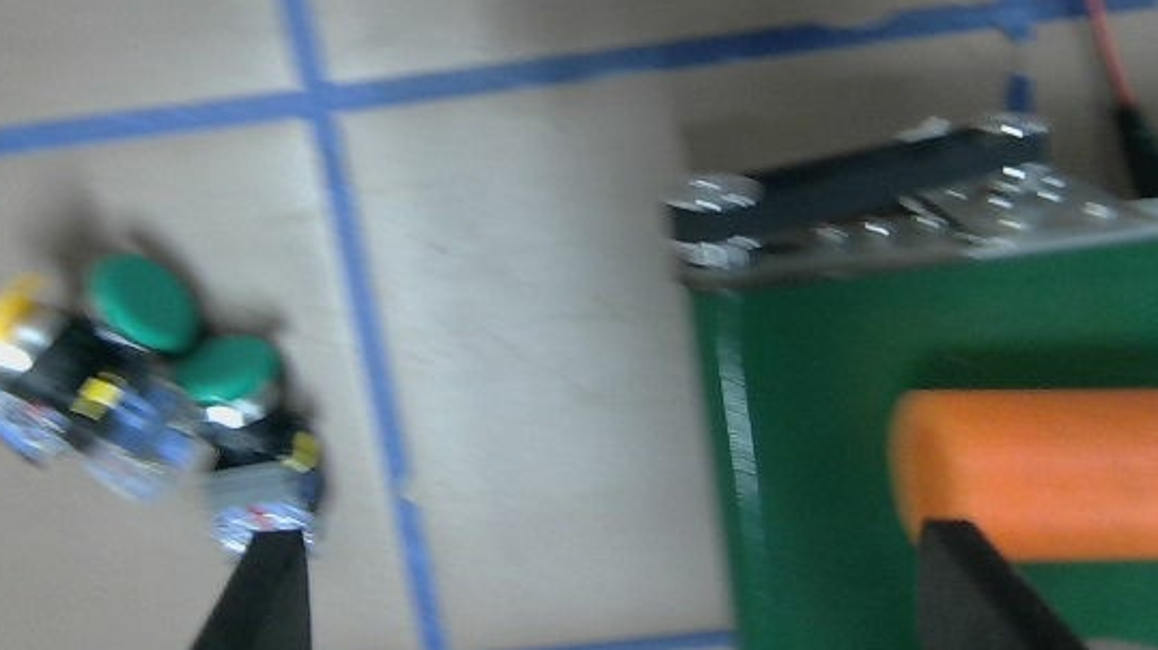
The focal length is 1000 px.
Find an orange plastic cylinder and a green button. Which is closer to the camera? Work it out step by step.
Orange plastic cylinder: at (1068, 474), depth ≈ 27.3 cm
Green button: at (136, 293), depth ≈ 35.3 cm
Comparison: 27.3 < 35.3
Answer: orange plastic cylinder
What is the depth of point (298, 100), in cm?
34.7
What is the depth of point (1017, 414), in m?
0.281
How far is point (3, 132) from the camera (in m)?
0.353
